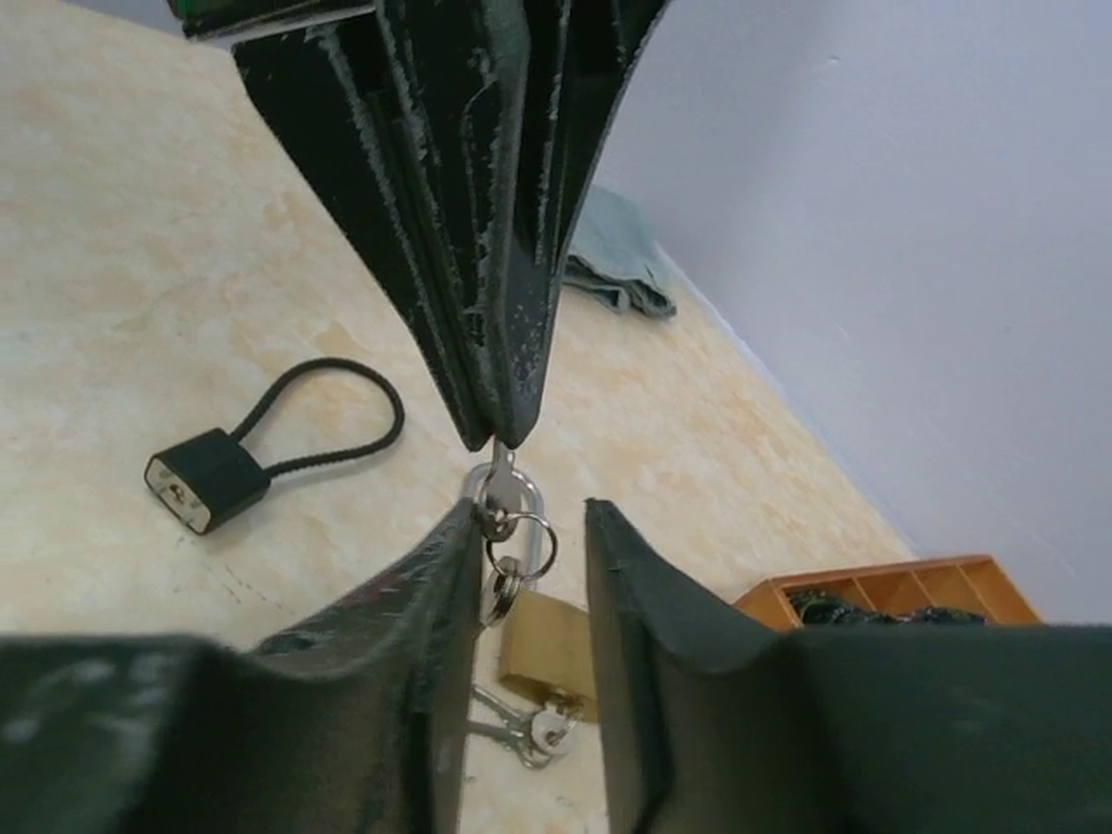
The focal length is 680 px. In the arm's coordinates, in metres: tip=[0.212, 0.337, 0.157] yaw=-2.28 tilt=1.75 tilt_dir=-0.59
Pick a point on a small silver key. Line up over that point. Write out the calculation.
Small silver key: at (499, 471)
Spot straight below the gripper: (306, 777)
Error right in the image ≈ -0.014 m (measured parallel to the ground, though from here the point appears right of the landing spot)
Error up in the image ≈ -0.003 m
Image right, in the arm's axes = (cos(yaw), sin(yaw)) = (cos(-2.28), sin(-2.28)) = (-0.651, -0.759)
Image up, in the arm's axes = (-sin(yaw), cos(yaw)) = (0.759, -0.651)
Move = error right · image right + error up · image up = -0.014 · (-0.651, -0.759) + (-0.003) · (0.759, -0.651) = (0.007, 0.013) m
Target = tip + move = (0.212, 0.337) + (0.007, 0.013) = (0.219, 0.350) m
Distance to move = √(0.007² + 0.013²) = 0.015 m
Lined up before the move (within 0.02 m)? 0.015 < 0.02, so yes
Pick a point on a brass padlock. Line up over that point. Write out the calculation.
Brass padlock: at (546, 652)
Spot straight below the gripper: (306, 777)
Error right in the image ≈ 0.082 m
Error up in the image ≈ 0.066 m
Image right, in the arm's axes = (cos(yaw), sin(yaw)) = (cos(-2.28), sin(-2.28)) = (-0.651, -0.759)
Image up, in the arm's axes = (-sin(yaw), cos(yaw)) = (0.759, -0.651)
Move = error right · image right + error up · image up = 0.082 · (-0.651, -0.759) + 0.066 · (0.759, -0.651) = (-0.003, -0.105) m
Target = tip + move = (0.212, 0.337) + (-0.003, -0.105) = (0.209, 0.232) m
Distance to move = √((-0.003)² + (-0.105)²) = 0.105 m
Lined up before the move (within 0.02 m)? 0.105 ≥ 0.02, so no
